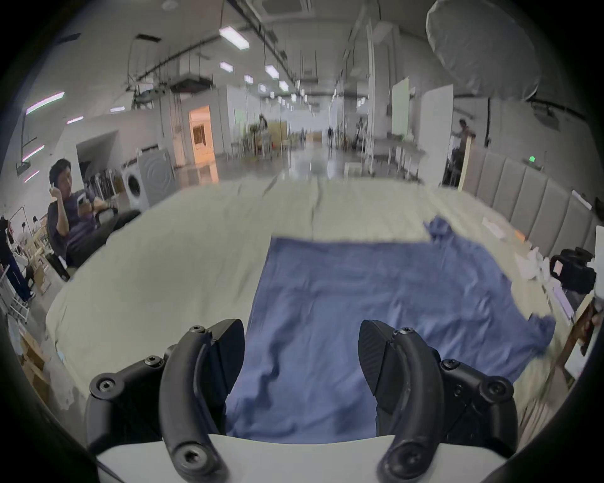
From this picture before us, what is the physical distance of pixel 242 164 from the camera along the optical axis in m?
4.621

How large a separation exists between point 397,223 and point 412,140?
359.8 centimetres

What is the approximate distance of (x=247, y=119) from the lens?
579.6cm

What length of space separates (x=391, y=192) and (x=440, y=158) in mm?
2437

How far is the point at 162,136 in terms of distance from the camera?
476.2 cm

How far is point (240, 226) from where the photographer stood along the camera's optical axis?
51.3 cm

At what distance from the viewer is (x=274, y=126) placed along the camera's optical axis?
5.991 meters

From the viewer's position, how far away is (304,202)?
0.642m

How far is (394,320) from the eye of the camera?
0.247 m

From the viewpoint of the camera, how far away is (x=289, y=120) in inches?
231.71

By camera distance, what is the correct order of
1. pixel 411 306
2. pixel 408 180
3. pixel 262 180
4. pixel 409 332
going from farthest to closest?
pixel 408 180
pixel 262 180
pixel 411 306
pixel 409 332

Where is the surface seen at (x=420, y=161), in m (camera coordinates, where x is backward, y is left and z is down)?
(-2.777, -2.300, -1.581)

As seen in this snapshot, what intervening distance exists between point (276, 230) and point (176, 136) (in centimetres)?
784.2

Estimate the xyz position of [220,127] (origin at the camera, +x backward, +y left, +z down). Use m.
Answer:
(-5.479, 3.117, -4.410)

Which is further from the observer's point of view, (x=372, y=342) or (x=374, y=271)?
(x=374, y=271)

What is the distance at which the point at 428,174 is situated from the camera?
250.3cm

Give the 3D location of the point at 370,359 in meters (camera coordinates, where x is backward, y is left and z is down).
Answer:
(-0.082, -0.039, 0.066)

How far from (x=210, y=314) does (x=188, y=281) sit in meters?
0.110

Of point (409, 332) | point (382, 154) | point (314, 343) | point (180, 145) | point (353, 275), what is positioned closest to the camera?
point (409, 332)

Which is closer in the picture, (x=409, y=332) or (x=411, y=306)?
(x=409, y=332)

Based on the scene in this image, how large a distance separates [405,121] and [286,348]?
169.39 inches

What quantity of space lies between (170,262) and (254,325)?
29.9cm

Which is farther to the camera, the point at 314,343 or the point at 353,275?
the point at 353,275
